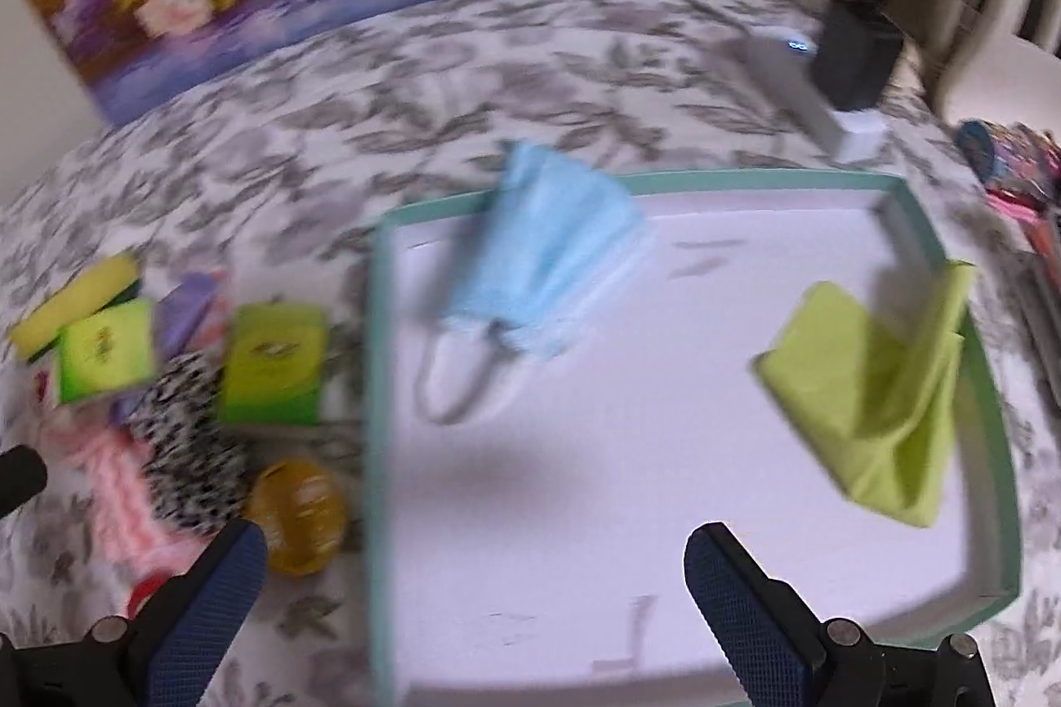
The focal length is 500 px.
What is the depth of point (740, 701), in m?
0.148
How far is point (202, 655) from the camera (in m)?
0.071
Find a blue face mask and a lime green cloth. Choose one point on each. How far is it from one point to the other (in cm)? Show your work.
Blue face mask: at (564, 233), depth ≈ 19.2 cm
Lime green cloth: at (868, 399), depth ≈ 17.5 cm
Difference across the image ≈ 15.7 cm
Depth difference = 19.2 − 17.5 = 1.7 cm
Total distance = √(difference across the image² + depth difference²) = √(15.7² + 1.7²) = 15.8 cm
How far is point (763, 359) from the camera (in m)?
0.195
